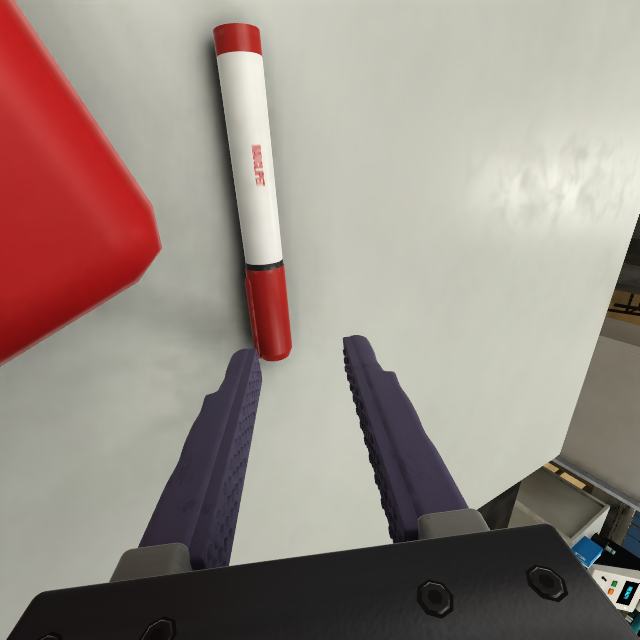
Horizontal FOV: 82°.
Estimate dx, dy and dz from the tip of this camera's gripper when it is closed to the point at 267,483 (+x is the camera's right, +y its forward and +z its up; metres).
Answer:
(-0.024, 0.057, -0.083)

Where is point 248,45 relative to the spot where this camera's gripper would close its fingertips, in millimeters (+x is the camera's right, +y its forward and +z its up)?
(-17, -37, 116)

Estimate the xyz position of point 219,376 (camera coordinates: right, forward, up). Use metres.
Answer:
(-0.051, 0.184, -0.029)

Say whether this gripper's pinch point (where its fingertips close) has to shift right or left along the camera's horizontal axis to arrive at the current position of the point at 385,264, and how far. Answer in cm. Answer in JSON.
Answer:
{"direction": "right", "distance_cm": 4.8}

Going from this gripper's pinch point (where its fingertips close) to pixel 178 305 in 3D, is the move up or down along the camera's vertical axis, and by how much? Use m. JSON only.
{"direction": "up", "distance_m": 0.024}

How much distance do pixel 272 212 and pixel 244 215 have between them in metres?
0.012

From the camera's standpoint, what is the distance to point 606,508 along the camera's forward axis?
284.0cm

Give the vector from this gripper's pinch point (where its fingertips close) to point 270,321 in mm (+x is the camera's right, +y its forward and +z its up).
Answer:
(-15, 3, 17)

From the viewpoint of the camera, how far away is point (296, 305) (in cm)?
19.6

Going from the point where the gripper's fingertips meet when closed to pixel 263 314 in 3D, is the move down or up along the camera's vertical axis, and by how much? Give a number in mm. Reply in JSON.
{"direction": "up", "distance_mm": 20}

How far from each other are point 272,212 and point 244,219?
0.040ft

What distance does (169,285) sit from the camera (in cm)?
15.7

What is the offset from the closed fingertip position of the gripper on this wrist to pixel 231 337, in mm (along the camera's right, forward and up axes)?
(-36, 13, 9)

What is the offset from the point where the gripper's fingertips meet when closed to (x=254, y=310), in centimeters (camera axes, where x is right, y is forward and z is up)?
(-2.2, 0.3, 2.2)

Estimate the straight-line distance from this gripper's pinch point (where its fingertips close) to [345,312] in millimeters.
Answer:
59

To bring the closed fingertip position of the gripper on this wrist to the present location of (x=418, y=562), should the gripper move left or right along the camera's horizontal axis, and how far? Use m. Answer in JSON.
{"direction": "right", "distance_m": 0.023}

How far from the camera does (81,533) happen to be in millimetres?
170

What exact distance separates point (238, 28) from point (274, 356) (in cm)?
13.0

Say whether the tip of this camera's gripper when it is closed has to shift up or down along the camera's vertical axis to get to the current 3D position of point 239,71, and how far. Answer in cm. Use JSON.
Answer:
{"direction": "up", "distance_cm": 10.8}

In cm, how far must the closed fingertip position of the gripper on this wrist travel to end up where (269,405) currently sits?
5.4
